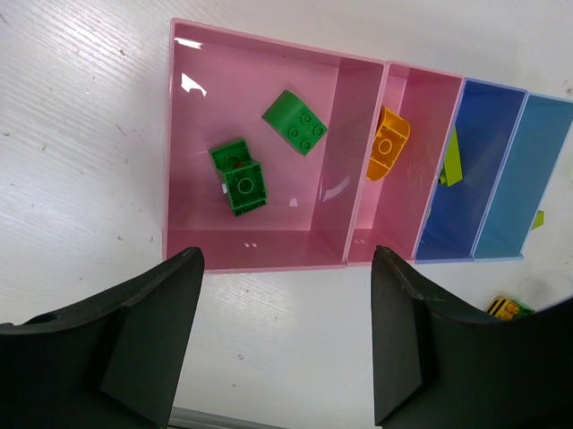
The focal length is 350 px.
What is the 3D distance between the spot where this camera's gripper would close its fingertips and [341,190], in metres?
0.170

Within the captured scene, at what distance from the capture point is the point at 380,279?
0.406 feet

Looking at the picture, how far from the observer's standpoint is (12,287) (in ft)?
0.945

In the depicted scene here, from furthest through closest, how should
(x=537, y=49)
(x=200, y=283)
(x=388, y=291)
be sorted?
1. (x=537, y=49)
2. (x=200, y=283)
3. (x=388, y=291)

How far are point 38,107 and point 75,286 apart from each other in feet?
0.492

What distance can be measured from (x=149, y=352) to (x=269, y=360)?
33.5 centimetres

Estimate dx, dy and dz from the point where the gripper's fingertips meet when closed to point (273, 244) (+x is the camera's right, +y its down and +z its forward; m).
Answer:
(-0.006, 0.007, 0.169)

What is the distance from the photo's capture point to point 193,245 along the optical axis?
29.1 centimetres

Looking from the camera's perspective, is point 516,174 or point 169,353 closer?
point 169,353

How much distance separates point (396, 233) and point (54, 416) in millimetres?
321

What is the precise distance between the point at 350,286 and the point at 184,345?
0.302 metres

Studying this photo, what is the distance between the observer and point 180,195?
0.998 feet

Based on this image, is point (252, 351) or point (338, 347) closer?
point (252, 351)

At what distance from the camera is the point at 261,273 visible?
1.195 ft

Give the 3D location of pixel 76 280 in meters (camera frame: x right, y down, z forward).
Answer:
(-0.183, 0.054, 0.303)

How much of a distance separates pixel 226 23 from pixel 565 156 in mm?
457

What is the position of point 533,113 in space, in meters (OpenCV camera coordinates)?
(0.262, -0.111, 0.370)

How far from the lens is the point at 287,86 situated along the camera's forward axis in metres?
0.301

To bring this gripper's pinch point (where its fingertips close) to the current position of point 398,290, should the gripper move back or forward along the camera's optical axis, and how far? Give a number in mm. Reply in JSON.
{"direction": "back", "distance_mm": 50}

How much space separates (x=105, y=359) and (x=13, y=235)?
0.262m

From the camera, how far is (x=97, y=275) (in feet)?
1.010

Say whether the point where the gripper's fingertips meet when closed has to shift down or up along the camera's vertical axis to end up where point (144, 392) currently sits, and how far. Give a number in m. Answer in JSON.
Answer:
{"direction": "down", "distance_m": 0.033}

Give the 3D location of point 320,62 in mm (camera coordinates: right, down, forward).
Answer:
(28, -129, 289)

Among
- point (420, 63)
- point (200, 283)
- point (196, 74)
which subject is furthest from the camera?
point (420, 63)

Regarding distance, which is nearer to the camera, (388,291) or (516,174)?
(388,291)

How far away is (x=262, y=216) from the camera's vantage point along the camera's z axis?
338 millimetres

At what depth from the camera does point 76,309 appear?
0.087 metres
